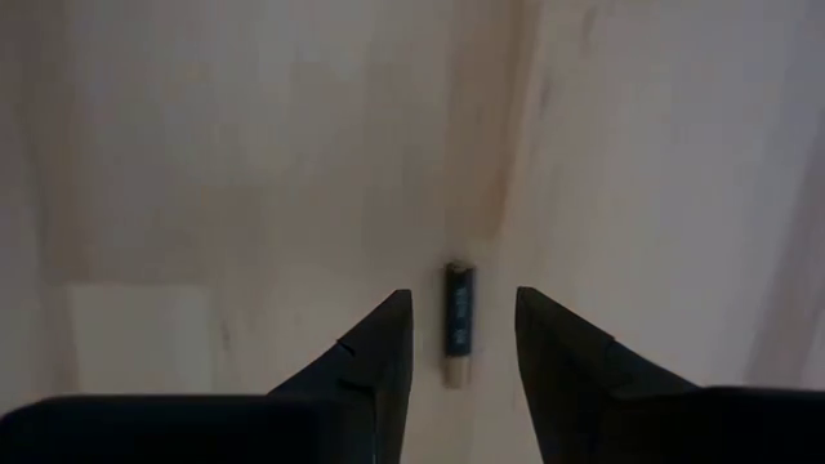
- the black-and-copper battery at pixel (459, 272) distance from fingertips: 1 in
